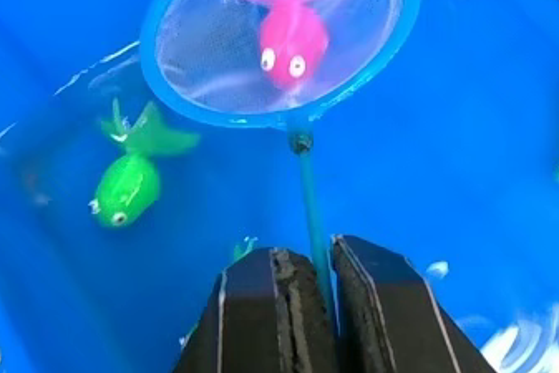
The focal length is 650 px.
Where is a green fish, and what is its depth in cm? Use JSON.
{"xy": [130, 188], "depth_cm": 19.6}
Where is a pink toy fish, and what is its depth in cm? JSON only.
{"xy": [296, 38], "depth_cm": 15.5}
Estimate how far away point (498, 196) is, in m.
0.188
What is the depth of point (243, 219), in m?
0.195
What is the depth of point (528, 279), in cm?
17.8
